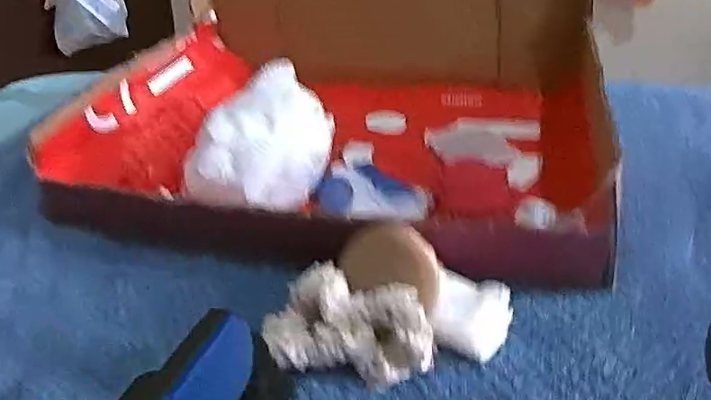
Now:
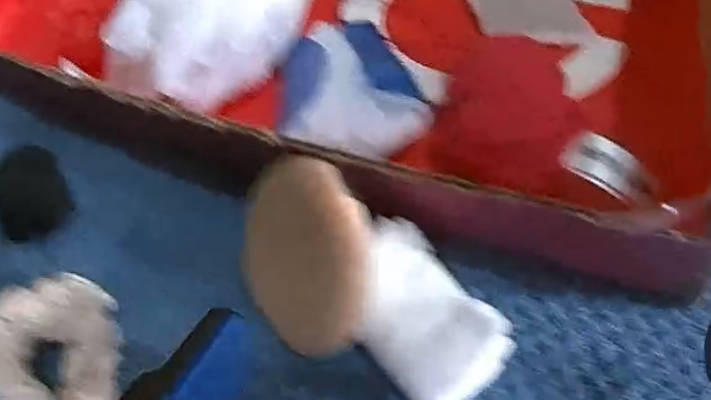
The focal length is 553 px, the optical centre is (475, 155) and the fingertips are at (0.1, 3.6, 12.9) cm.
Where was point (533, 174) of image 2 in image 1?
[501, 217]
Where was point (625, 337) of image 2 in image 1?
[572, 309]
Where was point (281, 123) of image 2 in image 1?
[343, 215]
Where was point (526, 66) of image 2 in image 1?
[479, 176]
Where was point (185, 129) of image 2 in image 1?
[278, 223]
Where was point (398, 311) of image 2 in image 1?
[450, 300]
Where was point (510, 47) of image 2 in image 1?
[465, 168]
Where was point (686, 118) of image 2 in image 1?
[586, 185]
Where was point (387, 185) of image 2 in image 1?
[426, 232]
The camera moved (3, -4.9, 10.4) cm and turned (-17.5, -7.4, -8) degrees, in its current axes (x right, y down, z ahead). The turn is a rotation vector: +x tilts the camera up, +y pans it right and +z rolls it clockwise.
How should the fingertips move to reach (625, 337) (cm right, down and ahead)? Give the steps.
In image 1: (572, 309)
Lens distortion: noticeable, but triangulation still works here
Without the rotation = (572, 309) rotated by (17.5, 7.4, 8) degrees = (632, 155)
Disparity in y = 155 − 337 = -182 px
Pixels from centre = 155 − 155 = 0 px
Depth = (focal length × move down − pixels from centre × move ahead) / disparity = (553 × (-4.9) − 0 × 10.4) / (-182) = (-2709.7 − 0) / (-182) = -2709.7 / (-182) = 14.9 cm
Right of the camera ≈ 4.3 cm
Down from the camera ≈ 5.2 cm
Offset = (right, down, depth) − fingertips = (4.3, 5.2, 14.9) − (0.1, 3.6, 12.9) = (4.2, 1.6, 2.0) cm
Is that point where the fingertips would close? no
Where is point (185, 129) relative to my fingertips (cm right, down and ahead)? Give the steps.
In image 1: (278, 223)
Lens distortion: too large to triangulate
Depth ≈ 15.5 cm
Right of the camera ≈ -9.0 cm
Down from the camera ≈ -0.8 cm
Offset = (right, down, depth) − fingertips = (-9.0, -0.8, 15.5) − (0.1, 3.6, 12.9) = (-9.1, -4.4, 2.6) cm
Is that point where the fingertips would close? no
